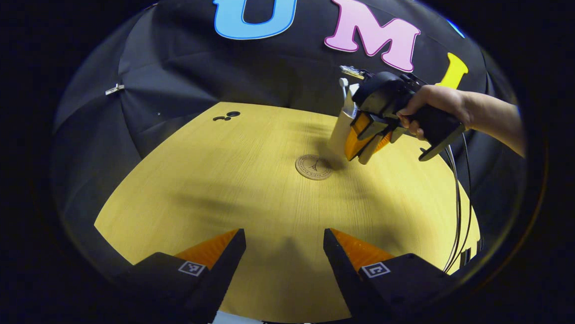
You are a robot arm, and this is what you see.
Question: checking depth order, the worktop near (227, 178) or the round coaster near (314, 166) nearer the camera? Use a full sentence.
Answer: Weighing the worktop near (227, 178) against the round coaster near (314, 166) for camera distance, the nearer is the worktop.

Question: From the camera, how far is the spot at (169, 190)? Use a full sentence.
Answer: Seen from the camera, the spot at (169, 190) lies at a depth of 9.8 in.

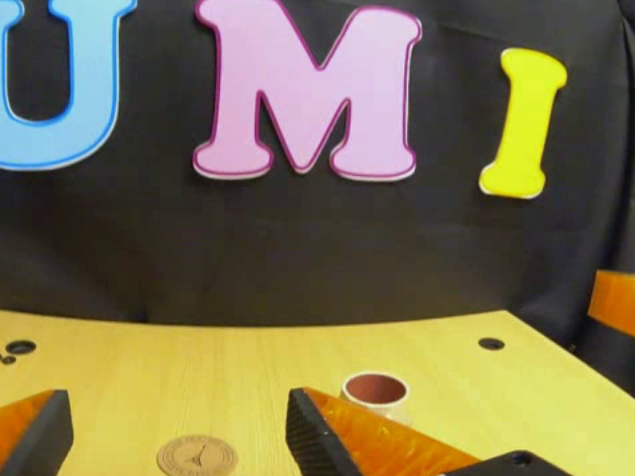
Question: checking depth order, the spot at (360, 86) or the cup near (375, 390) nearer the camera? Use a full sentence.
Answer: Weighing the spot at (360, 86) against the cup near (375, 390) for camera distance, the nearer is the cup near (375, 390).

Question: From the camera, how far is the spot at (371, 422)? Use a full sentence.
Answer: Seen from the camera, the spot at (371, 422) lies at a depth of 5.2 in.

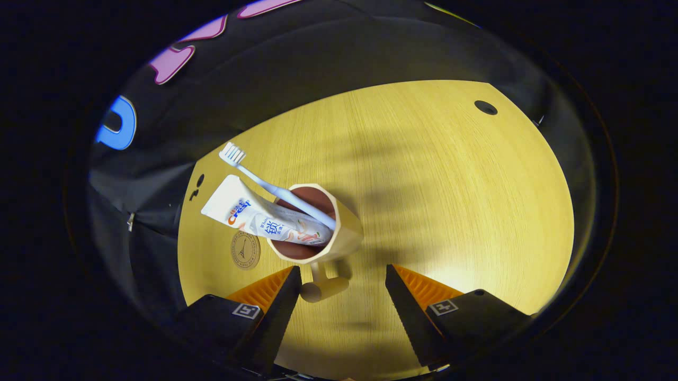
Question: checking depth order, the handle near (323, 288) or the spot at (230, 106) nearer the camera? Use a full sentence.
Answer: Weighing the handle near (323, 288) against the spot at (230, 106) for camera distance, the nearer is the handle near (323, 288).

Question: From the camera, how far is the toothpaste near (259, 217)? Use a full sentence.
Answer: Seen from the camera, the toothpaste near (259, 217) lies at a depth of 4.2 in.

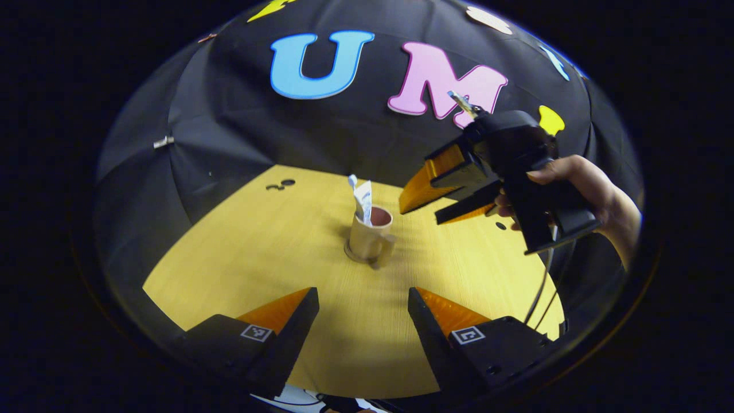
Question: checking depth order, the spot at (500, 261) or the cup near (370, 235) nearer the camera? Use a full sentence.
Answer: Weighing the spot at (500, 261) against the cup near (370, 235) for camera distance, the nearer is the cup near (370, 235).

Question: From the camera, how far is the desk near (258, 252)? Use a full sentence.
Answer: Seen from the camera, the desk near (258, 252) lies at a depth of 12.8 in.

